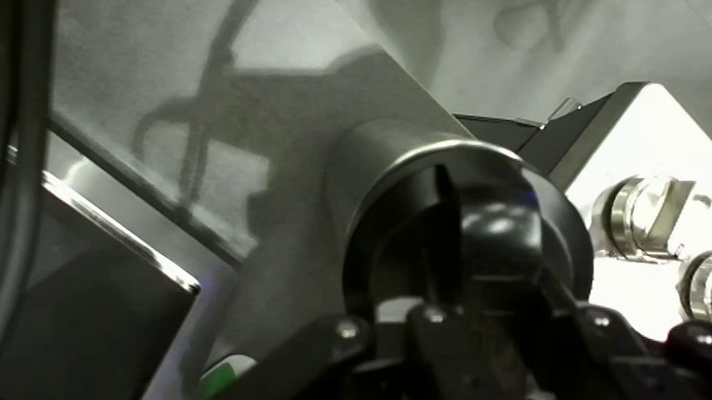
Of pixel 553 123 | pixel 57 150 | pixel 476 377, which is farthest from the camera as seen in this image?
pixel 553 123

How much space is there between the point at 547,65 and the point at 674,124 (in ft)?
3.54

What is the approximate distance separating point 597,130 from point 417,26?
1.02 metres

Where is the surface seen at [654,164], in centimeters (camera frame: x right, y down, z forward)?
(17.6, -2.1, 35.5)

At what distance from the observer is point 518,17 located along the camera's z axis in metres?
1.35

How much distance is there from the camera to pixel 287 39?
37.7cm

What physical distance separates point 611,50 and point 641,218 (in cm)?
119.6

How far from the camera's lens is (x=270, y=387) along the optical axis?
0.10 metres

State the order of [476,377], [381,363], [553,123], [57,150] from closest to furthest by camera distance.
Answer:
[476,377], [381,363], [57,150], [553,123]

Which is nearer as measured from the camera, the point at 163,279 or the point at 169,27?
the point at 163,279

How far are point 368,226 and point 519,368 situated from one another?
0.06 meters

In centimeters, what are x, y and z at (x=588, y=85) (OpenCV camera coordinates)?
(53.6, -26.4, 139.9)

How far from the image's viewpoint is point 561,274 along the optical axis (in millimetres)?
169

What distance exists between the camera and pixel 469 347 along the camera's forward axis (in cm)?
11.4

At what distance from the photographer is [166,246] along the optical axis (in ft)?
1.07

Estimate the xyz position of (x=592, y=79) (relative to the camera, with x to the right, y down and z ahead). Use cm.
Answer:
(54.3, -27.7, 139.6)

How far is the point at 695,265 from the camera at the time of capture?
0.36m

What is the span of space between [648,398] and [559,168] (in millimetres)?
289

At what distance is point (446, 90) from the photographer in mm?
1363

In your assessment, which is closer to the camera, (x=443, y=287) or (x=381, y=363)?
(x=381, y=363)

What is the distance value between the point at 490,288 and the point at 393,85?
0.26m

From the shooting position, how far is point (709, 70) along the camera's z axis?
141.5 centimetres

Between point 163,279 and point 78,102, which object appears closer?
point 163,279
